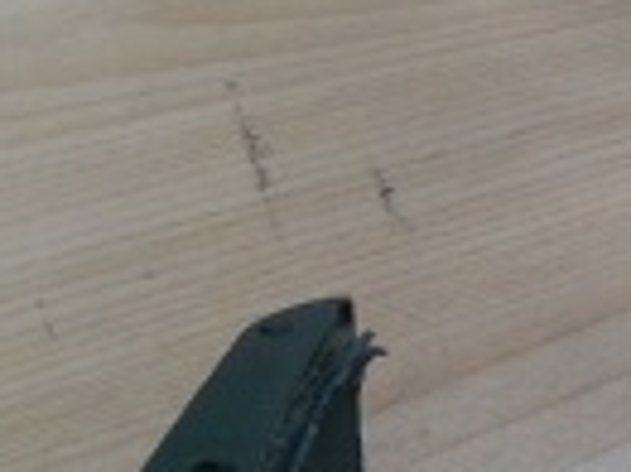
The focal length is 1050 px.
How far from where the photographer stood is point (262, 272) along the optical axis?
0.627 feet

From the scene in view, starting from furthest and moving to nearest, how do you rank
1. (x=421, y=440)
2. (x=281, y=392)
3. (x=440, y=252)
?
1. (x=440, y=252)
2. (x=421, y=440)
3. (x=281, y=392)

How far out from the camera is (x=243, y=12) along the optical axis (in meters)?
0.23

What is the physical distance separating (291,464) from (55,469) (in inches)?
4.13

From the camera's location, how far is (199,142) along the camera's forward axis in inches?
8.32

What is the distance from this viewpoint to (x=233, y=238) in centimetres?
19.6

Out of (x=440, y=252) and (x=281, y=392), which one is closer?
(x=281, y=392)

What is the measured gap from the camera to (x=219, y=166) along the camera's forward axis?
207 millimetres

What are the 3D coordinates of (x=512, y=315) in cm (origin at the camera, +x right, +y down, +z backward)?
(3.4, 1.4, -17.9)

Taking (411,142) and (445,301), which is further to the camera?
(411,142)

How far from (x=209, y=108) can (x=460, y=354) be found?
0.07m

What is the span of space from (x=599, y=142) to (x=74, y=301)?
0.331ft

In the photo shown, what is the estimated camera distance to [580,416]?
0.17 meters

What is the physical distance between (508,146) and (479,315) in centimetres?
3.9

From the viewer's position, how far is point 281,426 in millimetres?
79

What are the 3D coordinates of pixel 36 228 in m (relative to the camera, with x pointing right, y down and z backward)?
(-0.050, -0.001, -0.203)

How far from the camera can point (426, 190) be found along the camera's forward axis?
0.647 ft

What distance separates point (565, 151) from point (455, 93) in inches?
1.03

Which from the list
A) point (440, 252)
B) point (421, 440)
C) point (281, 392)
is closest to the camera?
point (281, 392)

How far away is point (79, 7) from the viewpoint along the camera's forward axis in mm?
237

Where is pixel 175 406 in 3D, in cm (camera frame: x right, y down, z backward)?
(-2.2, 2.8, -17.7)

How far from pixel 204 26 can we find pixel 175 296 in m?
0.07
